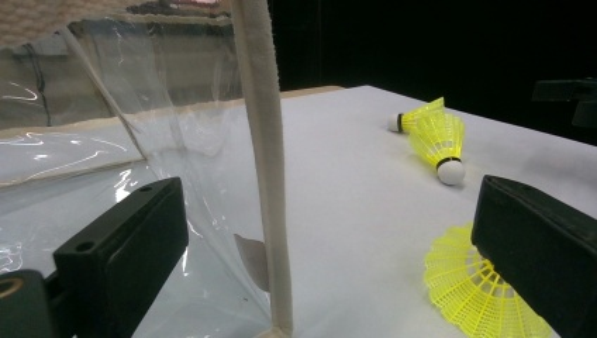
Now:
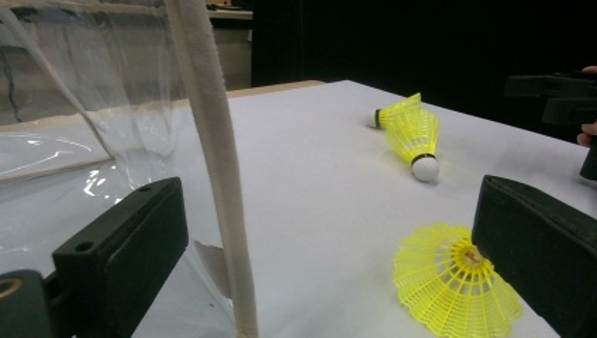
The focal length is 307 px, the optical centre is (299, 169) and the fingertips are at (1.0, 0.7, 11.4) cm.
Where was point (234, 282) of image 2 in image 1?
[273, 275]
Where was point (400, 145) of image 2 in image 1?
[424, 149]
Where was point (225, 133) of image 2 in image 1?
[276, 128]
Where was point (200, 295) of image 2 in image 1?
[235, 289]
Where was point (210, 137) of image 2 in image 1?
[261, 132]
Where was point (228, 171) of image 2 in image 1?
[275, 165]
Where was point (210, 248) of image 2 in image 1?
[251, 242]
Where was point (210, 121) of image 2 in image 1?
[262, 117]
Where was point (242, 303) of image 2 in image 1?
[279, 296]
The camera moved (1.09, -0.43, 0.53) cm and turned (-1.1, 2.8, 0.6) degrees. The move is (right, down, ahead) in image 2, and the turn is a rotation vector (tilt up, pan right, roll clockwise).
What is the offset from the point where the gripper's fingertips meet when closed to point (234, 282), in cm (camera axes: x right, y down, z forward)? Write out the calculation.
In image 1: (273, 275)
Lens distortion: small
With the camera's turn undone = (273, 275) rotated by (1.1, -2.8, -0.6) degrees = (259, 269)
Disparity in x = 259 - 234 = 25 px
Pixels from centre = 259 - 299 = -40 px
Depth = (focal length * move right - pixels from centre * move ahead) / disparity = (307 * 1.09 - (-40) * 0.53) / 25 = (334.63 - (-21.2)) / 25 = 355.83 / 25 = 14.2 cm
Right of the camera = (x - centre x) * depth / focal length = (234 - 299) * 14.2 / 307 = -3.0 cm
Down from the camera = (y - centre y) * depth / focal length = (282 - 169) * 14.2 / 307 = 5.2 cm
From the fingertips = (right, down, depth) - fingertips = (-3.0, 5.2, 14.2) - (1.0, 0.7, 11.4) = (-4.0, 4.5, 2.8) cm
Would closing now pinch that exact spot? no
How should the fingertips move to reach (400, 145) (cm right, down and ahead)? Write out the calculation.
In image 1: (424, 149)
Lens distortion: small
With the camera's turn undone = (424, 149) rotated by (1.1, -2.8, -0.6) degrees = (407, 142)
Disparity in x = 407 - 400 = 7 px, too small to triangulate
Depth by eye: about 35.6 cm
Right of the camera = (x - centre x) * depth / focal length = (400 - 299) * 35.6 / 307 = 11.7 cm
Down from the camera = (y - centre y) * depth / focal length = (145 - 169) * 35.6 / 307 = -2.8 cm
From the fingertips = (right, down, depth) - fingertips = (11.7, -2.8, 35.6) - (1.0, 0.7, 11.4) = (10.7, -3.5, 24.2) cm
Would closing now pinch that exact spot? no
